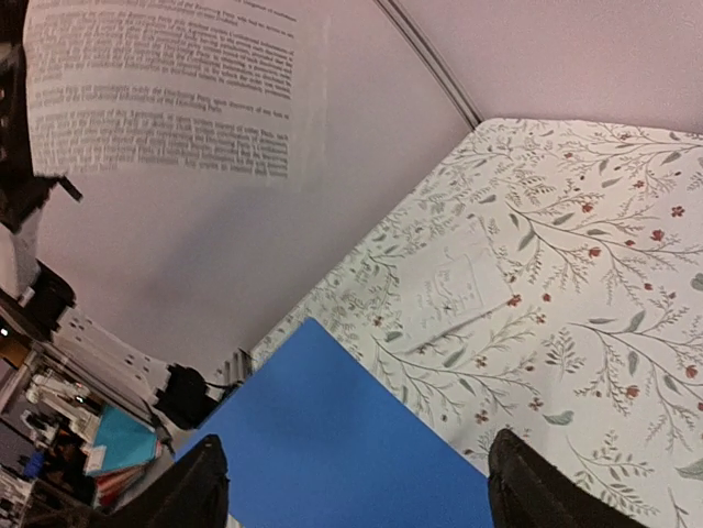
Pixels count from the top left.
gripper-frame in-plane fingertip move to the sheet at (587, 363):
8.1 inches right, 4.4 inches down.
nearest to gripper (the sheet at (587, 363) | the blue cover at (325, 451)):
The blue cover.
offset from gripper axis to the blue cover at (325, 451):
0.8 inches left, 5.1 inches down.
